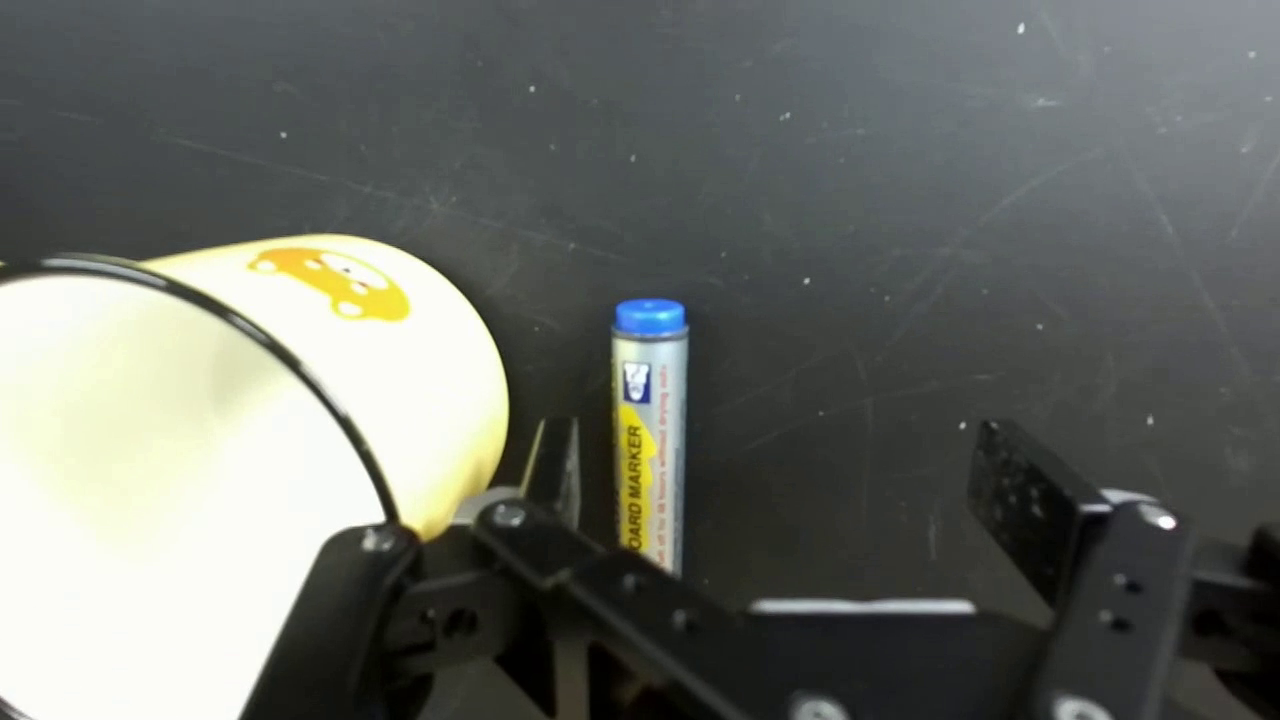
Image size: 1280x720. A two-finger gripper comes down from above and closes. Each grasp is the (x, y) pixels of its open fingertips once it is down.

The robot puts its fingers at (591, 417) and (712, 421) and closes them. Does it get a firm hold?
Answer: Yes

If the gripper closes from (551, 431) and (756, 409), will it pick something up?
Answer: No

